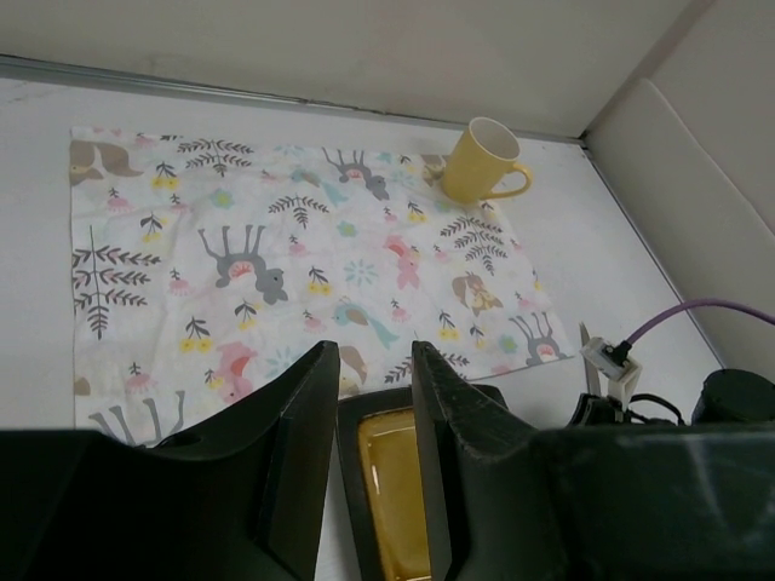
can u tell if the printed cloth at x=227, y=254 is left or right of gripper
left
Question for the scene: gripper goes 64 centimetres ahead in its facing direction — is the printed cloth still beyond it? Yes or no?
No.
